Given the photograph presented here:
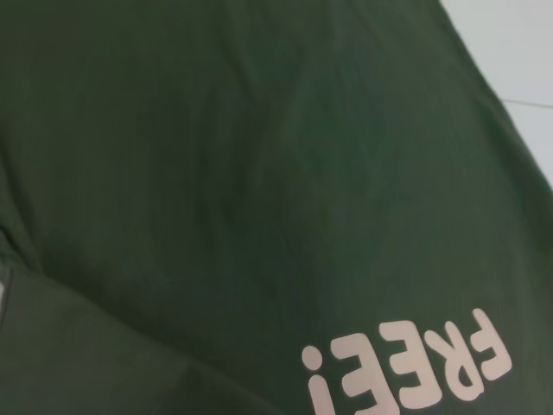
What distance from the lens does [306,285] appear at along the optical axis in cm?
31.8

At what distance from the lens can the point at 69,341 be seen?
0.775 ft

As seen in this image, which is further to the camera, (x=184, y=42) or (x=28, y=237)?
(x=184, y=42)

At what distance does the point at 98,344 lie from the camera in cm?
24.1

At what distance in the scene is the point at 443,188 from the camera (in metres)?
0.433

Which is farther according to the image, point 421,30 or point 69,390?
point 421,30

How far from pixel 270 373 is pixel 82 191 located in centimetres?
13.7

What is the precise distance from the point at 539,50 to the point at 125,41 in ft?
1.821

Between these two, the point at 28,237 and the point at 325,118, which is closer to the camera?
the point at 28,237

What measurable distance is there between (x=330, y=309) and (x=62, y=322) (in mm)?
153

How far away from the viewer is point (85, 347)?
0.781 feet

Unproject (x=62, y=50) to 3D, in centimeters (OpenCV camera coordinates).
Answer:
(-12.2, -9.4, 31.2)

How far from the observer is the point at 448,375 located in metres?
0.339

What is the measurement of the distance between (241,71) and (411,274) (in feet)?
0.618

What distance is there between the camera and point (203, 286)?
0.282 metres

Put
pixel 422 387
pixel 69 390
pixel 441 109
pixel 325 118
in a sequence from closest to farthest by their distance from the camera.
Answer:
pixel 69 390
pixel 422 387
pixel 325 118
pixel 441 109

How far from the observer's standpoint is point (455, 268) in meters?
0.393

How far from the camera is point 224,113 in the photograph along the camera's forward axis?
353 millimetres

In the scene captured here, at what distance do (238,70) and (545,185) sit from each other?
0.970 ft

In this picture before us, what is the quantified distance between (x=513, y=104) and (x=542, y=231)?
0.570 ft

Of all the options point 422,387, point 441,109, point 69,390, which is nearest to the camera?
point 69,390

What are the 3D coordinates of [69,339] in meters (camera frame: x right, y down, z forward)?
(-0.089, 0.058, 0.237)

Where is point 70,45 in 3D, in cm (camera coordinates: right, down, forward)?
(-11.9, -9.9, 31.7)
